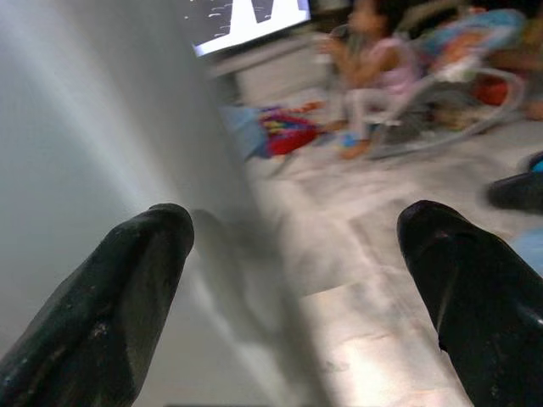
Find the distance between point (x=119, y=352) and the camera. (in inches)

2.5 in

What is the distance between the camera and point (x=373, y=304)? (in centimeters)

98.4 cm

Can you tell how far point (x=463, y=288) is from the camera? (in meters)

0.070 m

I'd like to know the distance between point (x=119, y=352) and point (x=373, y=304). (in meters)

1.010 m

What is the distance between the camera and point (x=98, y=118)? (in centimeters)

10.1 cm

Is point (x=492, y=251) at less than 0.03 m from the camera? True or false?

False

